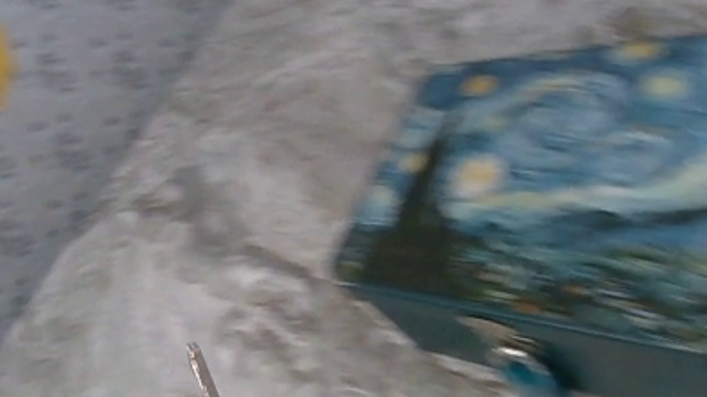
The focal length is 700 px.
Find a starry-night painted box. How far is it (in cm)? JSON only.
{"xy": [595, 219], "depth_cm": 24.9}
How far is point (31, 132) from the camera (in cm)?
74.8
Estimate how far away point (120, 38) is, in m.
0.785
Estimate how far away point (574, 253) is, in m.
0.248
